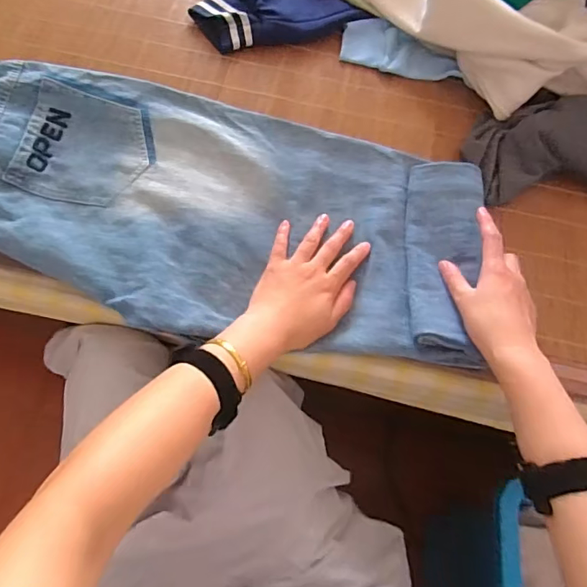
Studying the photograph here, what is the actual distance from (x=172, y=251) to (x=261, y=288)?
101 mm

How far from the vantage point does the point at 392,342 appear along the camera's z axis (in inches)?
19.77

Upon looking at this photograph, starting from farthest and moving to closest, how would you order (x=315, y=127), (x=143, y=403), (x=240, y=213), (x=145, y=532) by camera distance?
(x=315, y=127) > (x=240, y=213) > (x=145, y=532) > (x=143, y=403)

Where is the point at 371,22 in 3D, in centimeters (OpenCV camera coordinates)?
(11.2, -39.0, 66.2)

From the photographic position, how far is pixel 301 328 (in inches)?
18.67

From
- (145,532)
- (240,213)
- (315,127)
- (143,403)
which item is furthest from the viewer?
(315,127)

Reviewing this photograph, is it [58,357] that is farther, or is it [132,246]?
[58,357]

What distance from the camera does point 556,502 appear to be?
40.6 cm

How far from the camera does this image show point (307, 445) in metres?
0.540

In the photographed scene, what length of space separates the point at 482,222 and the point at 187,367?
0.336 meters

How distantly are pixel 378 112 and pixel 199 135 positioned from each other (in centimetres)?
24.7

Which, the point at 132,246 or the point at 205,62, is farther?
the point at 205,62

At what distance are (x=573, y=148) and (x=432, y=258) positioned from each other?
0.249m

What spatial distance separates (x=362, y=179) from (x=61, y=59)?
42.1 centimetres

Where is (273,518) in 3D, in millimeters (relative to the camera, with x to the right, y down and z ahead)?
(-23, 209, 497)

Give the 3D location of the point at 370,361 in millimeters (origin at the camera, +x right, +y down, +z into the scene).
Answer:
(74, 64, 504)

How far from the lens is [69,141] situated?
527 millimetres

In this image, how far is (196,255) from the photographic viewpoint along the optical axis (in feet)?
1.673

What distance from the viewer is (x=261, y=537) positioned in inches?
19.28

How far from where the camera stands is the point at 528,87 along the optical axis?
59.9cm

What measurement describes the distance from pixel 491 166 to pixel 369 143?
153 millimetres

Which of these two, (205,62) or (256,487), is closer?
(256,487)

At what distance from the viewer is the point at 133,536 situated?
473 millimetres
